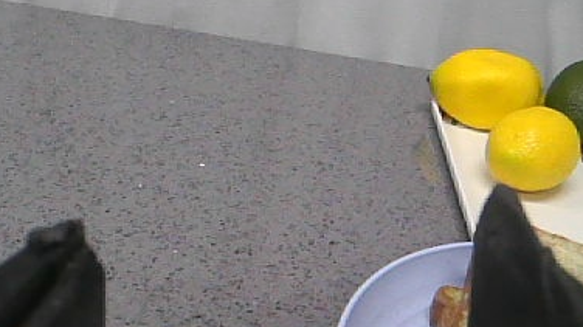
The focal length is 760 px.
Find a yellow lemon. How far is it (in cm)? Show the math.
Location: (532, 144)
Edges: (487, 148), (579, 148)
Span in pixels = 579 - 487 = 92 px
Actual span ~ 6.0 cm
Depth = focal length * actual span / span in pixels = 760 * 6.0 / 92 = 49.6 cm
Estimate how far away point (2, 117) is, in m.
0.521
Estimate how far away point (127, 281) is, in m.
0.376
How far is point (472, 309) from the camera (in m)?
0.113
